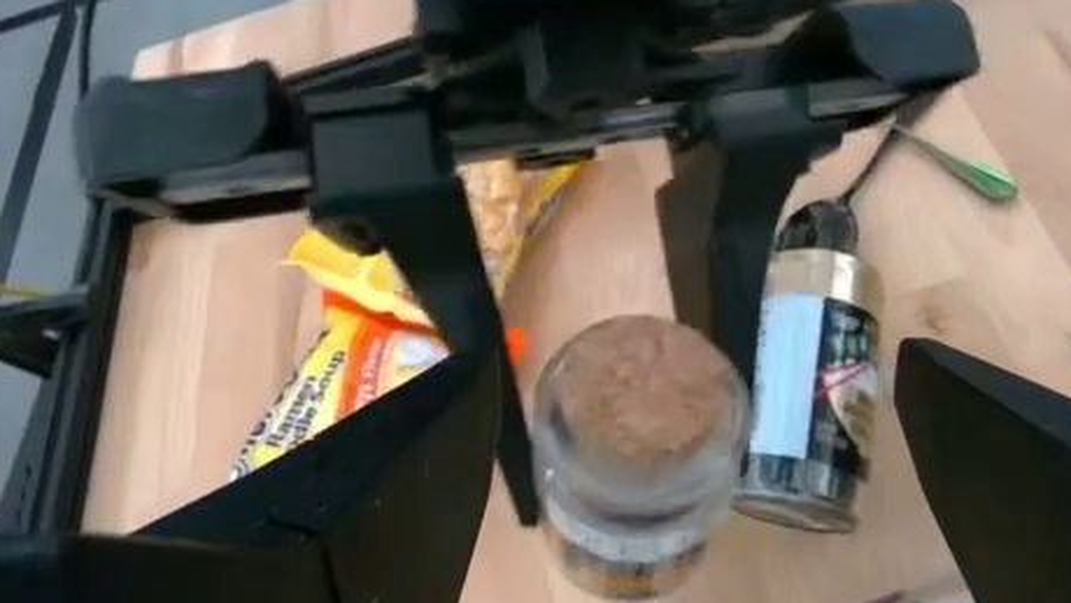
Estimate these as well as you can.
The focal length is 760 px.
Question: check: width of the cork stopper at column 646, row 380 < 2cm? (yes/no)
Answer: No

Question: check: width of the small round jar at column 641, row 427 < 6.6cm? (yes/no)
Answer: Yes

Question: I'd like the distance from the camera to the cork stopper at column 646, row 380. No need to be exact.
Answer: 13cm

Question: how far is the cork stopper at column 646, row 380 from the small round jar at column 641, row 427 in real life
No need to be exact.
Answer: 1cm

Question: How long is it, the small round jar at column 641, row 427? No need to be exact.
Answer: 5cm

